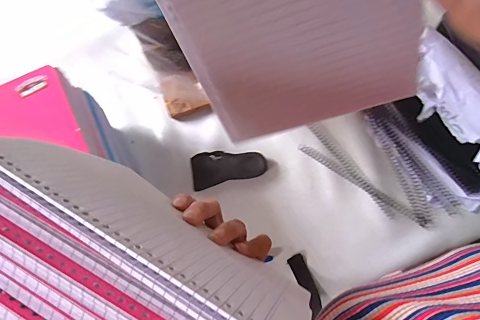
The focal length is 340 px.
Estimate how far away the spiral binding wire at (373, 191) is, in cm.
55.2
